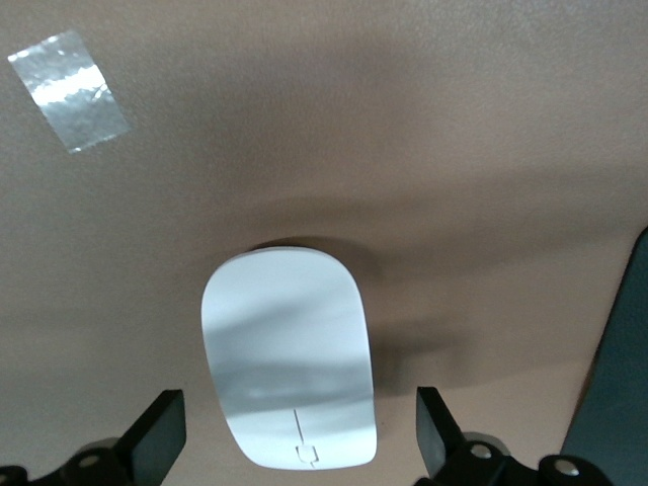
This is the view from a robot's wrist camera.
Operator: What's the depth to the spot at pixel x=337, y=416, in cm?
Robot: 14.6cm
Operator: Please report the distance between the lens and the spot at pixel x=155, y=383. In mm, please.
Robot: 172mm
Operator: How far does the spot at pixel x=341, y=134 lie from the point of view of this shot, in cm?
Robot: 12.3cm
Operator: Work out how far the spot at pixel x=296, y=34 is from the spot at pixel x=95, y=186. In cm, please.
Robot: 8.4cm
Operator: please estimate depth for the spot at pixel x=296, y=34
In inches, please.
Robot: 4.4in
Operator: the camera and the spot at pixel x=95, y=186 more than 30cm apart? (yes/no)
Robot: no
